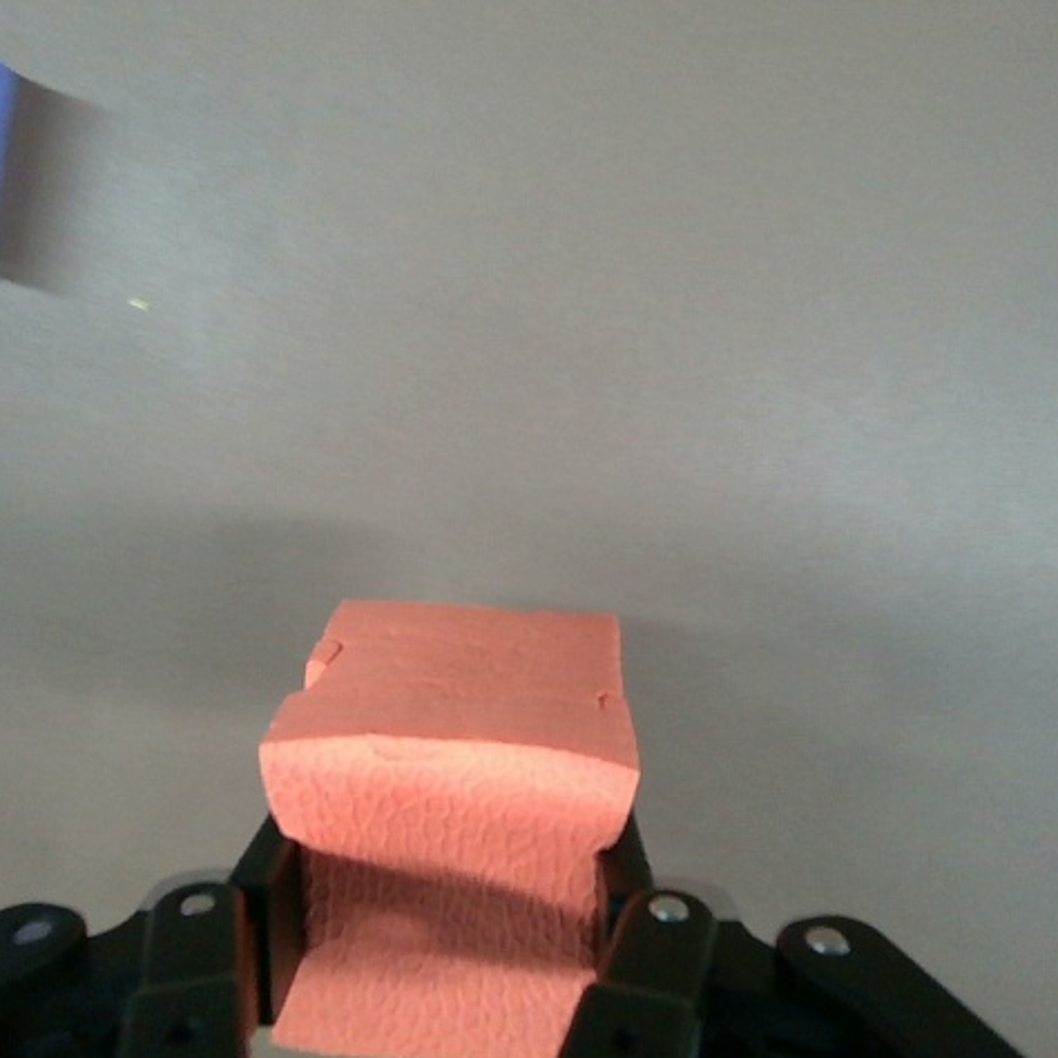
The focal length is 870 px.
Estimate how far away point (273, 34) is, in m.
0.27
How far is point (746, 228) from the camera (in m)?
0.28
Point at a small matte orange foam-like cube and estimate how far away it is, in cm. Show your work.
Pixel: (449, 764)
Edge pixels: (277, 823), (607, 843)
Span in pixels = sqrt((607 - 277)^2 + (843 - 823)^2) = 331 px
Physical span: about 5.1 cm
Depth = focal length * physical span / span in pixels = 870 * 5.1 / 331 = 13.4 cm
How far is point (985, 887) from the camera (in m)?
0.32
